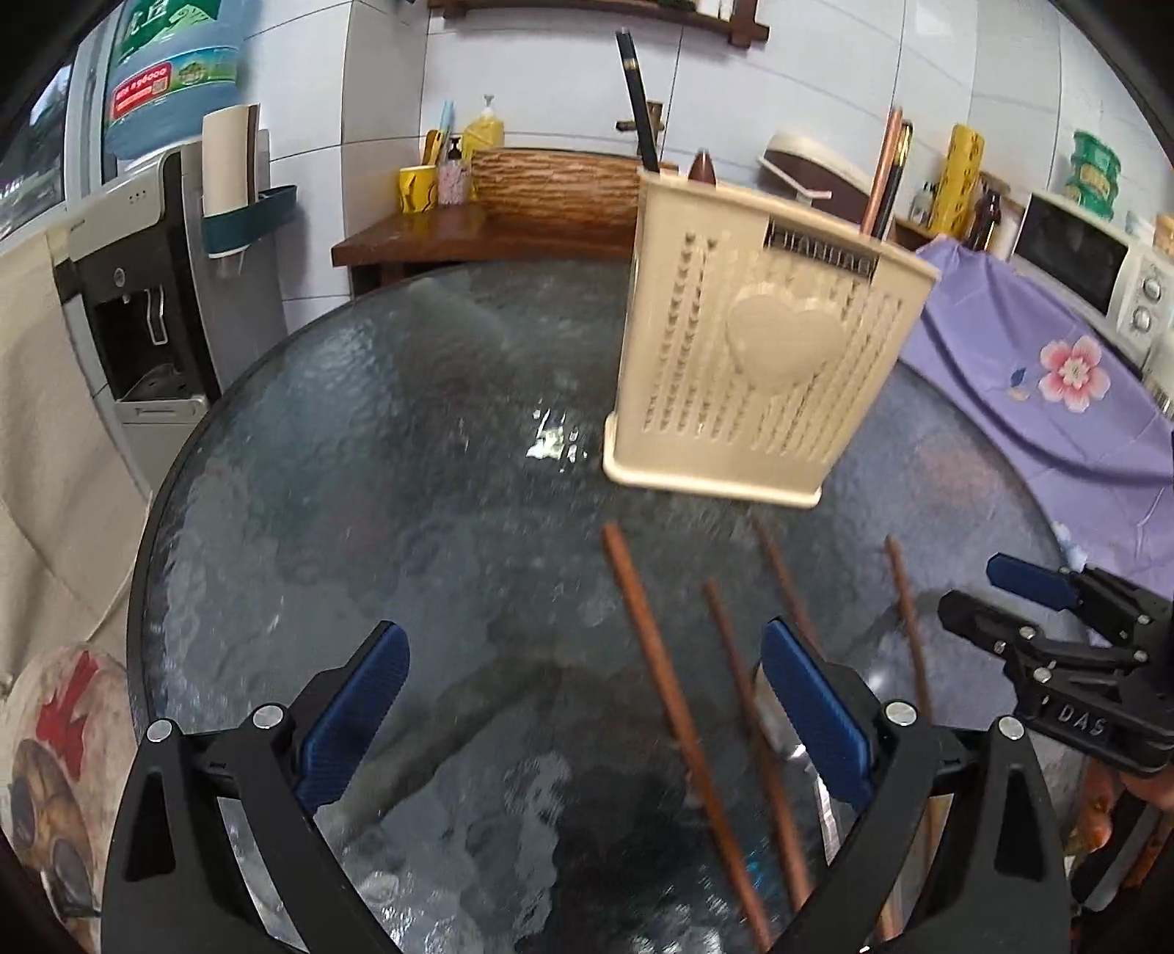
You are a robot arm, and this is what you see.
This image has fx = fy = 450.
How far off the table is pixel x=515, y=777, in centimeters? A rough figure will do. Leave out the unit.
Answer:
0
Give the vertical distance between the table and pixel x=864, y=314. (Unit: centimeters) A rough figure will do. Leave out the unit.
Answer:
12
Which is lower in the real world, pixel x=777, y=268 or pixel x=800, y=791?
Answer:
pixel x=800, y=791
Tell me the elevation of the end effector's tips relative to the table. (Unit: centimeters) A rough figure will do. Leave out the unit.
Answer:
5
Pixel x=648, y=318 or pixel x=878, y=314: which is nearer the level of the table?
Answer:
pixel x=648, y=318
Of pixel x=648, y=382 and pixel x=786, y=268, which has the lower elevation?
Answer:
pixel x=648, y=382
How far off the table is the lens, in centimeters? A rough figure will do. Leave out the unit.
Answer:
17
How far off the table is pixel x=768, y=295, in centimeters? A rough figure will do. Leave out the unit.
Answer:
12
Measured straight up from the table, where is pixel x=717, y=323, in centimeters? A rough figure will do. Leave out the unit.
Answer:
10
